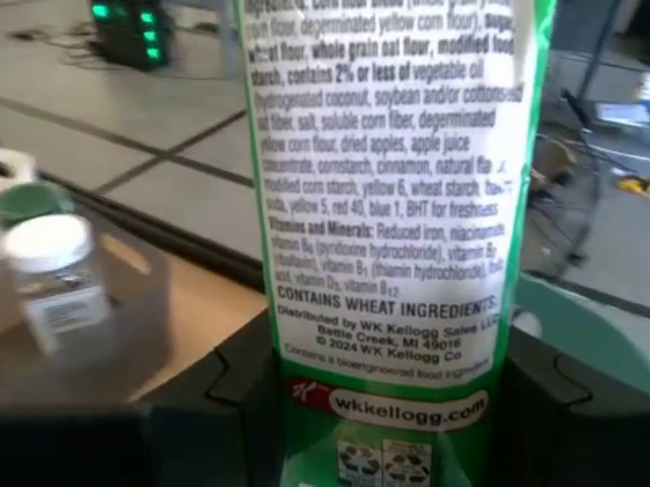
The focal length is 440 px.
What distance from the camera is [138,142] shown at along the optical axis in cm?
241.7

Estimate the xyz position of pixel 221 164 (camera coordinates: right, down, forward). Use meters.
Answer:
(-0.533, -0.408, 2.275)

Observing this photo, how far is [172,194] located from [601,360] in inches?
80.23

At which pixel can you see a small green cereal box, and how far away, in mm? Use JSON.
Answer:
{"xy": [392, 232], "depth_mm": 62}

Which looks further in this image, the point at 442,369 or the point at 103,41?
the point at 103,41

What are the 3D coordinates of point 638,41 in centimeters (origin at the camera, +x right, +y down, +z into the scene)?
(235.3, -151.8, 321.6)

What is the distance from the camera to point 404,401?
7.0cm

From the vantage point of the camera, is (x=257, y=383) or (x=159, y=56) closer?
(x=257, y=383)

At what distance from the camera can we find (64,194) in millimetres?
308

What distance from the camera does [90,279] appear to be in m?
0.281

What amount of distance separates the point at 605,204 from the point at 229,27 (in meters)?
2.738

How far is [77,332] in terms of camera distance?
0.962 ft

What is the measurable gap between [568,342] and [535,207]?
4.489 ft

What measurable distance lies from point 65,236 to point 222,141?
7.609ft

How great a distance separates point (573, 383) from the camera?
0.209 feet

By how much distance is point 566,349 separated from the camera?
23.2 centimetres

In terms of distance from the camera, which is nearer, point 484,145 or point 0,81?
point 484,145

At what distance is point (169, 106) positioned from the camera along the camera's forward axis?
9.263ft
